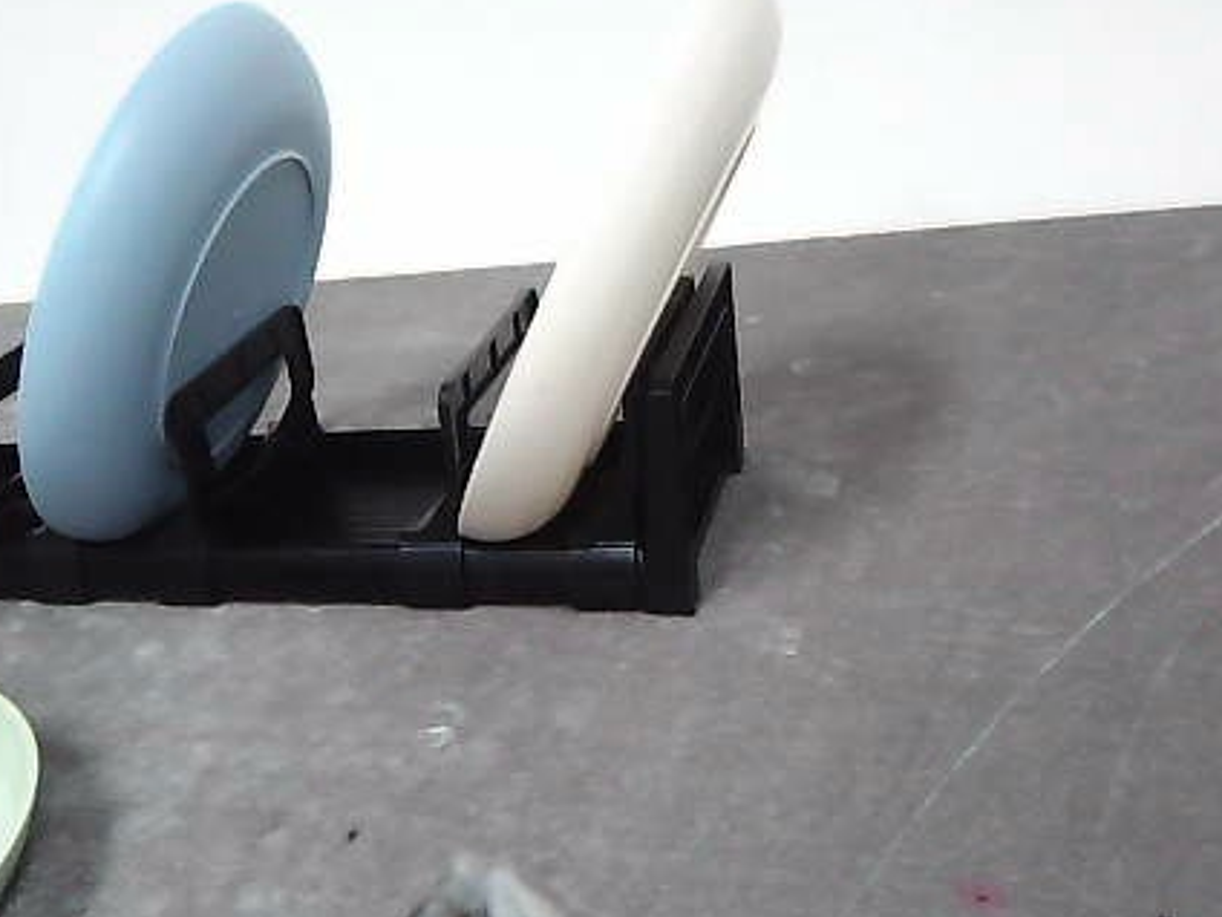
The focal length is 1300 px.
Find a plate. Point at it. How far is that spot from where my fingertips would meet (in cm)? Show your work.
Where the fingertips would meet: at (485, 901), depth ≈ 13.4 cm
Plate: at (191, 229), depth ≈ 39.9 cm
Forward = object depth - fingertip depth = 39.9 - 13.4 = 26.5 cm
Right of the fingertips ≈ -9.0 cm
Down from the fingertips ≈ -15.5 cm
Straight-line distance = √(forward² + right² + down²) = √(26.5² + (-9.0)² + (-15.5)²) = 32.0 cm
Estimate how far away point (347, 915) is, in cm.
32.5
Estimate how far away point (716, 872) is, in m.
0.315
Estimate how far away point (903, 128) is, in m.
0.691
